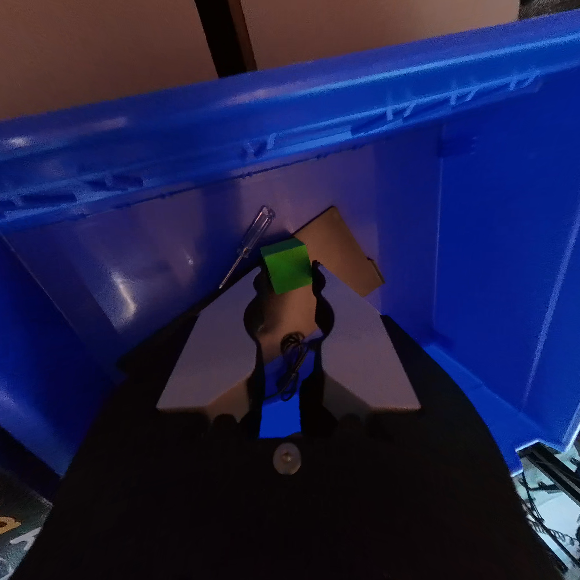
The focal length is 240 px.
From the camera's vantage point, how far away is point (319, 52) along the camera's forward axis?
0.422 ft

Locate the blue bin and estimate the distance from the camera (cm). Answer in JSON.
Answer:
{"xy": [470, 251], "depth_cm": 16.7}

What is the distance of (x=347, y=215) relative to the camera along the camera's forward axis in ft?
0.544

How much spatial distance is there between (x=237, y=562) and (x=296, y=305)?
149mm

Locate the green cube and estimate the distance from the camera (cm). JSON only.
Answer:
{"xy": [287, 268], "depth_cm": 14.2}

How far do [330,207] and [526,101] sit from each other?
102 mm

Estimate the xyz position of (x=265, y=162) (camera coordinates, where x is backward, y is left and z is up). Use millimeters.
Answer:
(-119, 12, 62)

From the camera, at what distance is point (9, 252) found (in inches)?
4.99

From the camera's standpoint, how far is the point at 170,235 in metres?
0.144

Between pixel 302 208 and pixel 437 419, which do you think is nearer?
pixel 437 419

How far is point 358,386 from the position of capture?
6.8 centimetres

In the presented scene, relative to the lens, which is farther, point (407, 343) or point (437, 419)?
point (407, 343)

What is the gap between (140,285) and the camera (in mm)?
152

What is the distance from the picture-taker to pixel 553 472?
6.198 ft

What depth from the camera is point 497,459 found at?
5.3cm

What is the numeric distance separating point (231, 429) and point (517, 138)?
17.9 centimetres

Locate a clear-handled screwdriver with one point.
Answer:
(248,244)

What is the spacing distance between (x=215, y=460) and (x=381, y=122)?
0.378 feet

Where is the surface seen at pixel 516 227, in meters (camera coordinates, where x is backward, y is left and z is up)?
(-0.136, -0.127, 0.035)
